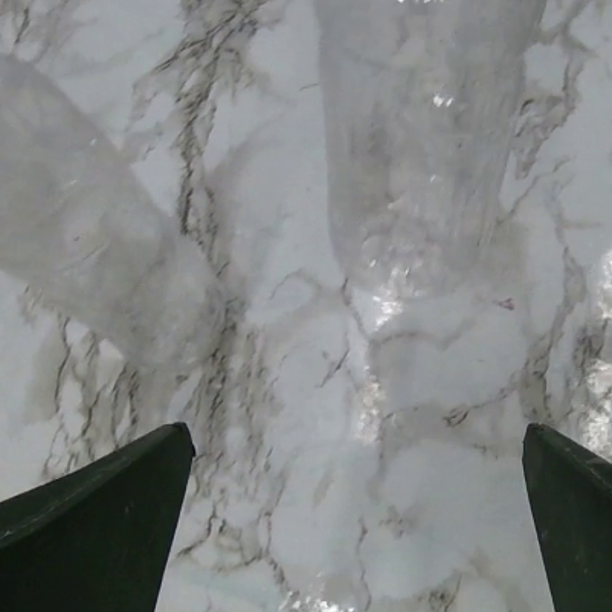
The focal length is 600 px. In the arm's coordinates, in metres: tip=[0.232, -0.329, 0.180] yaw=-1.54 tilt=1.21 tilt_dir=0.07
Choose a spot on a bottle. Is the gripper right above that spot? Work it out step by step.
Bottle: pixel (28, 190)
Where the gripper would land: (397, 507)
Offset right in the image ~ -0.104 m
Offset up in the image ~ 0.080 m
Image right, in the arm's axes = (cos(yaw), sin(yaw)) = (cos(-1.54), sin(-1.54)) = (0.031, -1.000)
Image up, in the arm's axes = (-sin(yaw), cos(yaw)) = (1.000, 0.031)
Move = offset right * image right + offset up * image up = -0.104 * (0.031, -1.000) + 0.080 * (1.000, 0.031) = (0.077, 0.106) m
New position = tip + move = (0.232, -0.329) + (0.077, 0.106) = (0.309, -0.223) m
Length of the move = sqrt(0.077**2 + 0.106**2) = 0.131 m
Lined up (within 0.02 m)? 0.131 >= 0.02, so no
